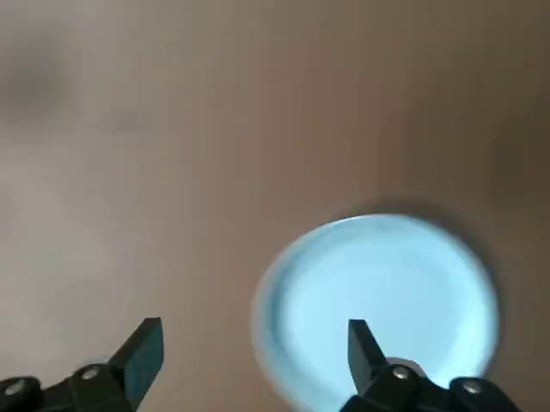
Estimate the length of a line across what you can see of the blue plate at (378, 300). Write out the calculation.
Physical size ≈ 21.1 cm
Edge pixels: (252, 335), (492, 281)
Size in the image = √((492 - 252)² + (335 - 281)²) = 246 px
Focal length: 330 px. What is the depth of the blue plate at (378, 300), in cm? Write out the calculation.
Distance from the camera = focal length × physical size / size in the image = 330 × 21.1 / 246 = 28.3 cm
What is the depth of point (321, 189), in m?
0.279
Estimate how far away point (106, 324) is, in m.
0.315
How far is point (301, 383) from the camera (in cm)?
29.5
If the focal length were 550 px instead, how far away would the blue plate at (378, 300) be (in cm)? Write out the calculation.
Distance from the camera = focal length × physical size / size in the image = 550 × 21.1 / 246 = 47.2 cm
